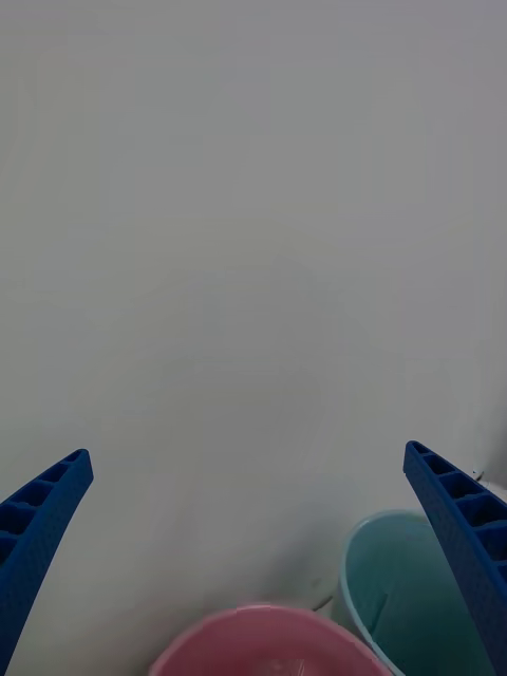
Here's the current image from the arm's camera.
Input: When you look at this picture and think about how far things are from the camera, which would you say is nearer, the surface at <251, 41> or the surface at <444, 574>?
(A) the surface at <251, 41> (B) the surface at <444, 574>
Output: A
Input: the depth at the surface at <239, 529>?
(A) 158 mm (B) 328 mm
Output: B
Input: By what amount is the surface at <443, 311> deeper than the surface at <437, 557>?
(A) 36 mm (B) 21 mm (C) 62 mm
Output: C
